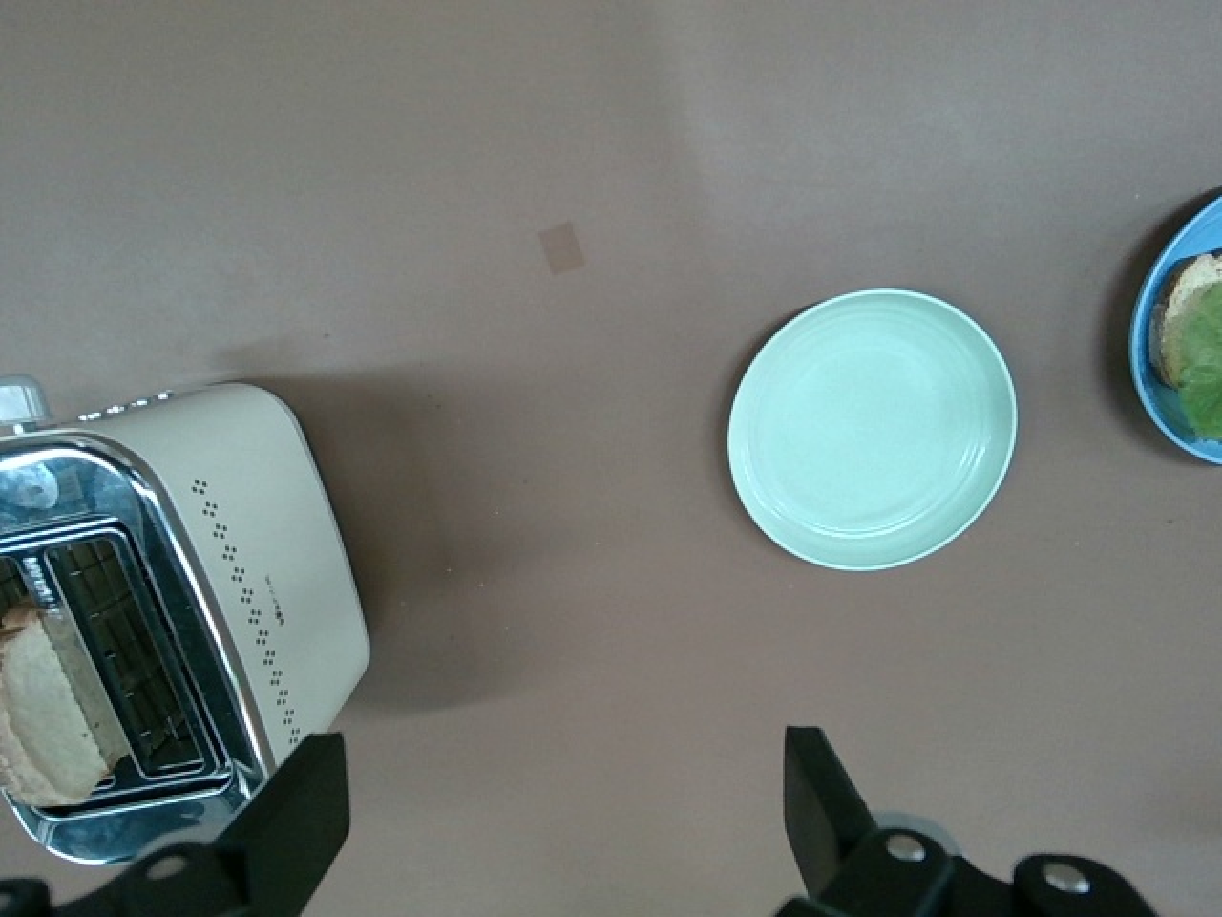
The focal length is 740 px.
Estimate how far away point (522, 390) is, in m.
0.53
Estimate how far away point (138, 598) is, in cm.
37.5
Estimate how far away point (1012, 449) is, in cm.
53.5
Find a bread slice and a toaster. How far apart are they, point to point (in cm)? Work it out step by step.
Bread slice: at (62, 734), depth ~ 37.5 cm
Toaster: at (167, 524), depth ~ 36.6 cm
Offset in the image plane ~ 12.3 cm
Depth offset = 37.5 - 36.6 = 0.9 cm
Total distance = sqrt(offset in the image plane**2 + depth offset**2) = sqrt(12.3**2 + 0.9**2) = 12.3 cm
